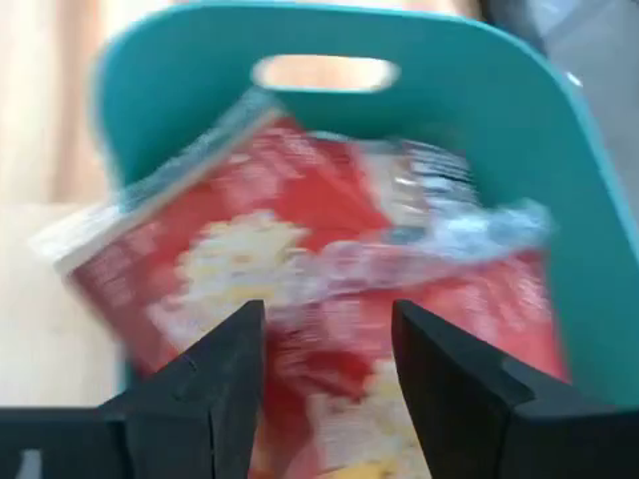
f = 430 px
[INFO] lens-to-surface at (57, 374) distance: 20.1 centimeters.
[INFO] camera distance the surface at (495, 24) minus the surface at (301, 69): 5.3 centimeters.
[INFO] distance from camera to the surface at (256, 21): 16.9 centimeters.
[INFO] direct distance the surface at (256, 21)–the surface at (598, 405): 16.7 centimeters.
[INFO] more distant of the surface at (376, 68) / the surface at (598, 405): The surface at (376, 68).
